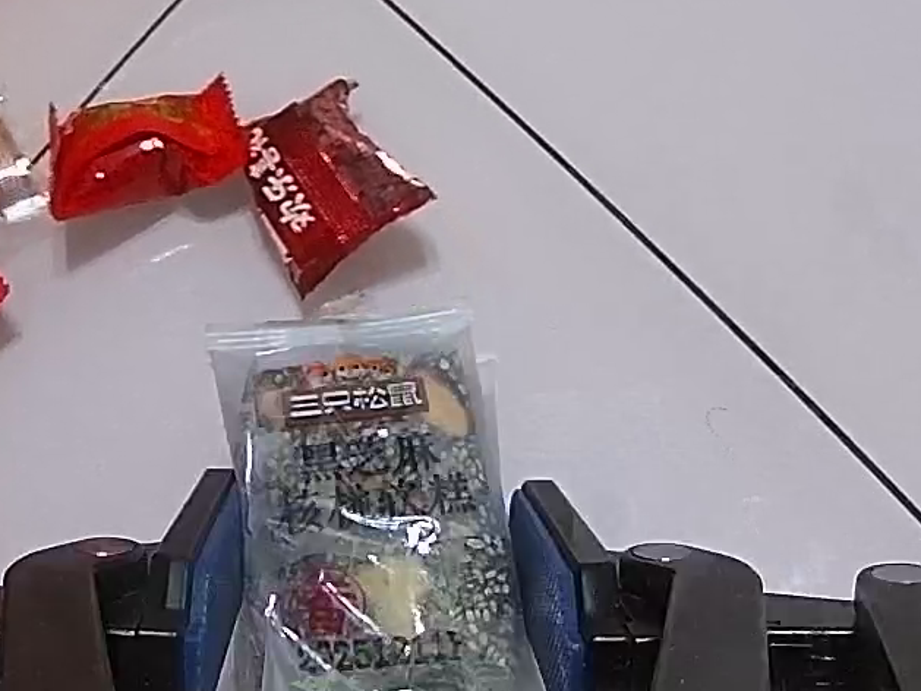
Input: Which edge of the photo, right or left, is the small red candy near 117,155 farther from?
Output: Right
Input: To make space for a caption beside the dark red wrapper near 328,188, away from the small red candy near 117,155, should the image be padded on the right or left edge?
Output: Right
